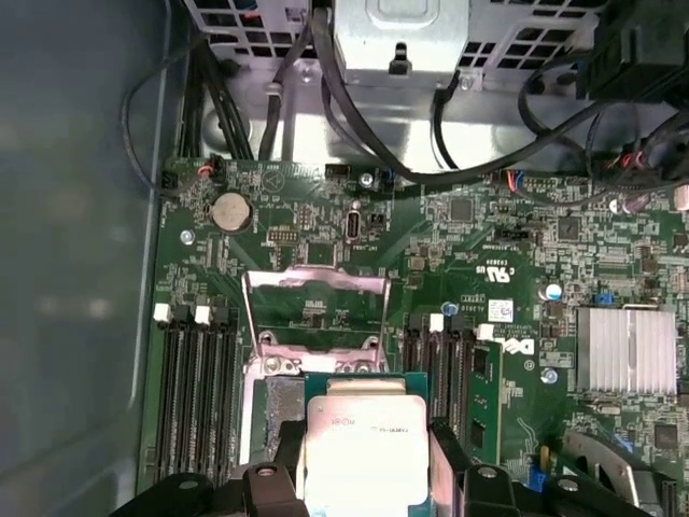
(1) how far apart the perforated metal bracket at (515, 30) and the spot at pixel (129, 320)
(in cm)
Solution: 23.8 centimetres
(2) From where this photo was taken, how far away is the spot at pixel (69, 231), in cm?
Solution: 16.2 centimetres
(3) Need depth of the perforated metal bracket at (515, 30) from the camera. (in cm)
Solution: 20.8 centimetres
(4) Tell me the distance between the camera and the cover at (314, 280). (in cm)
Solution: 22.6 centimetres
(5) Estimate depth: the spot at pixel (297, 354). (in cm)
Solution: 21.1 centimetres
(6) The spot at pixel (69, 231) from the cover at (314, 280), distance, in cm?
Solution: 11.3 centimetres
